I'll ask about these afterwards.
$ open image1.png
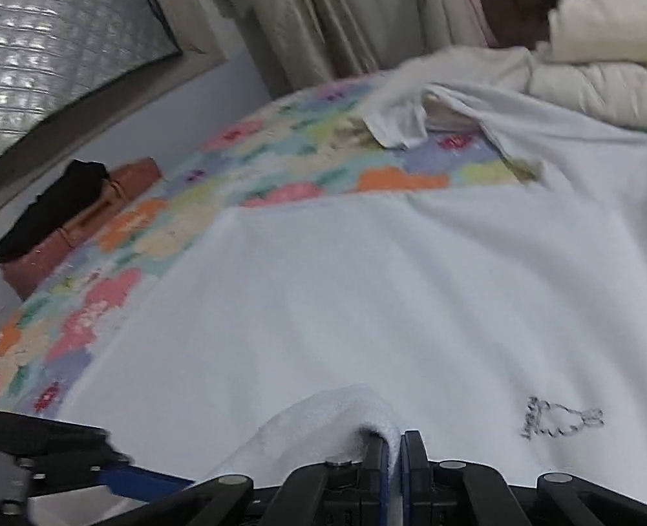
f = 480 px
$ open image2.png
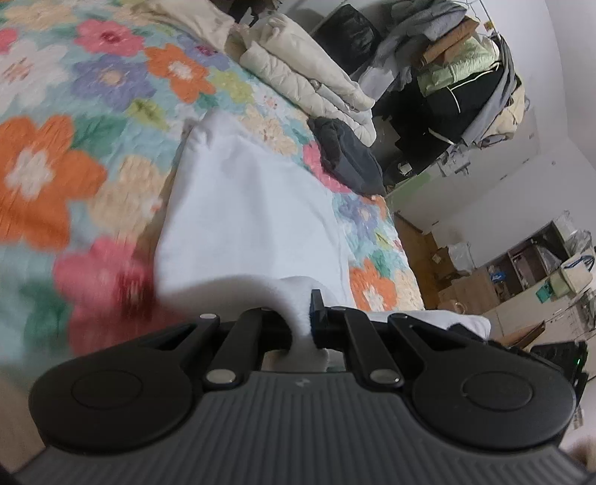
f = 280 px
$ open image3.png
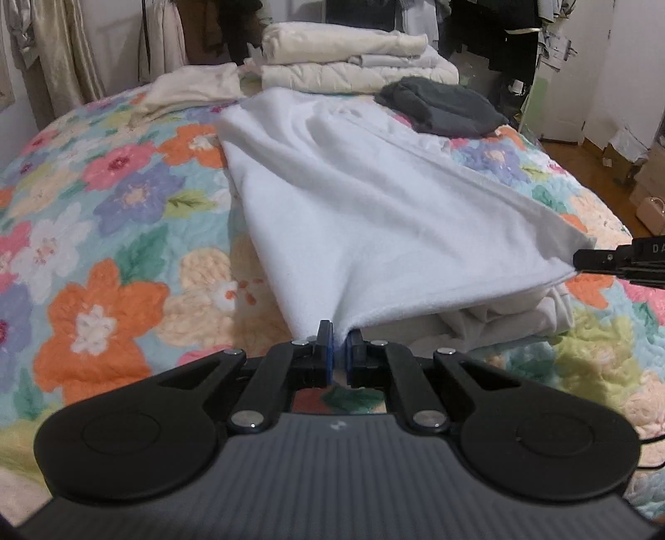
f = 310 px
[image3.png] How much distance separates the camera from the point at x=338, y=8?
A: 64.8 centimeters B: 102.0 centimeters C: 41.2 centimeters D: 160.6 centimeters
B
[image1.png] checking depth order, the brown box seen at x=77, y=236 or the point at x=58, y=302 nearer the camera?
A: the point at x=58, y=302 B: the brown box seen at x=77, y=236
A
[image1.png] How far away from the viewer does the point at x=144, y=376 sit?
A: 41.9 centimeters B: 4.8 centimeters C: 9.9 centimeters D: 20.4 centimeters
A
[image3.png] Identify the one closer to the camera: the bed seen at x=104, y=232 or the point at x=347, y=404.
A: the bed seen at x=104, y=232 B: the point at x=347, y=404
B
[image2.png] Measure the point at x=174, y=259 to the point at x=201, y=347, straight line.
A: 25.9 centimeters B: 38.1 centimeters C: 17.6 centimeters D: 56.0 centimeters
C
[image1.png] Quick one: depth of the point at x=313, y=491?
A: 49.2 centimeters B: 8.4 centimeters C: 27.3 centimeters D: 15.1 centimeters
B
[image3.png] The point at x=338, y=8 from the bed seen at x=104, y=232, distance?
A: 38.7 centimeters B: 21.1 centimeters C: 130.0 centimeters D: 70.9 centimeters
C
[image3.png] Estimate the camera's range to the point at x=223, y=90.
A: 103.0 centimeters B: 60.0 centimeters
B
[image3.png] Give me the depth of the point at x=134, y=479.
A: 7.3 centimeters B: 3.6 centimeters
B
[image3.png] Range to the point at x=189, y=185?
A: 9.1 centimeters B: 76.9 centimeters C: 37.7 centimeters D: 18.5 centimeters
C
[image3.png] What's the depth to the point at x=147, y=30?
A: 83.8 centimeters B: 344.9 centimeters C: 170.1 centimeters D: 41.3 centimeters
A
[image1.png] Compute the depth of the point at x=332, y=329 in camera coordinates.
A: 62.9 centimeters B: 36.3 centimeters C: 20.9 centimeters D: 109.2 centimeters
B
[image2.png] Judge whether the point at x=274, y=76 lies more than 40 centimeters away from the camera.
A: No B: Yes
B
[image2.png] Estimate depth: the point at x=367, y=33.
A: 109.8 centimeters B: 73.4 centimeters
A
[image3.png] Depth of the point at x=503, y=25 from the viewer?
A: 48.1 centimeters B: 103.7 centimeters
B
